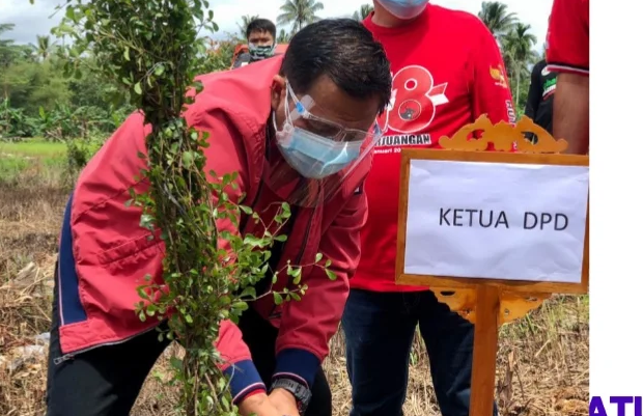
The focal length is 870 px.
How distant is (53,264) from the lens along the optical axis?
536cm

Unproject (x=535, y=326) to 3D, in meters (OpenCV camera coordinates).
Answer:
(1.03, 0.57, 4.26)

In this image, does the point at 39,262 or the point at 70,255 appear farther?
the point at 39,262

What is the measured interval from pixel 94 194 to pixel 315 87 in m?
0.48

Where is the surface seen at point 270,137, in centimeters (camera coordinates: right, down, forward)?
(-10, -14, 175)

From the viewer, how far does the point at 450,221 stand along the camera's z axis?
1.67m

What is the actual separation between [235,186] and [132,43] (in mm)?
302

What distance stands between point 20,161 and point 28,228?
23.6 feet

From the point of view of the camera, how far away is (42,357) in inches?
142

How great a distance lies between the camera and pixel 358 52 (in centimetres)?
163

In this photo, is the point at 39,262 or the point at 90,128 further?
the point at 90,128

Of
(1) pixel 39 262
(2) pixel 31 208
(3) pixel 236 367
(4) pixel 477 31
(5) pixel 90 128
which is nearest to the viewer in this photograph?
(3) pixel 236 367

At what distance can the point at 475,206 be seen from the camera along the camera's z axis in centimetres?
167

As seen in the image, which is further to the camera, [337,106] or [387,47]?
[387,47]

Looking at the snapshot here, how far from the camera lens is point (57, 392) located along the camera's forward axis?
1.67 m

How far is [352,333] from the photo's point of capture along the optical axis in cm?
249

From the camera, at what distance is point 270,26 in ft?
17.0

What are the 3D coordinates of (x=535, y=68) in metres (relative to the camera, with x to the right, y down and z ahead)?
(0.89, -0.58, 3.66)

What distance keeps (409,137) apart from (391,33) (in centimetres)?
34

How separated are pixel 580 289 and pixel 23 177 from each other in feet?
35.5

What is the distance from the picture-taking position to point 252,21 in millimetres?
5211

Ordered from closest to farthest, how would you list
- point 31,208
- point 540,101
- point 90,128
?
point 540,101 < point 31,208 < point 90,128

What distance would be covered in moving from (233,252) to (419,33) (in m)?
1.17
